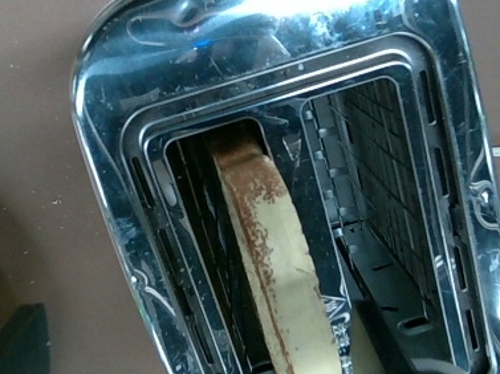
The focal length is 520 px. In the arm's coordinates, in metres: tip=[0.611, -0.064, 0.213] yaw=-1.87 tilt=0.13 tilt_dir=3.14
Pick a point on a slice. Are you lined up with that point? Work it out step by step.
Slice: at (281, 277)
Spot straight below the gripper: (201, 251)
Gap right in the image ≈ 0.026 m
Gap up in the image ≈ 0.009 m (measured parallel to the ground, though from here the point appears below the landing spot)
Image right, in the arm's axes = (cos(yaw), sin(yaw)) = (cos(-1.87), sin(-1.87)) = (-0.295, -0.956)
Image up, in the arm's axes = (-sin(yaw), cos(yaw)) = (0.956, -0.295)
Move = gap right × image right + gap up × image up = 0.026 × (-0.295, -0.956) + 0.009 × (0.956, -0.295) = (0.001, -0.028) m
Goal = tip + move = (0.611, -0.064) + (0.001, -0.028) = (0.612, -0.092) m
Distance to move = √(0.001² + (-0.028)²) = 0.028 m
Lined up (within 0.02 m)? 0.028 ≥ 0.02, so no
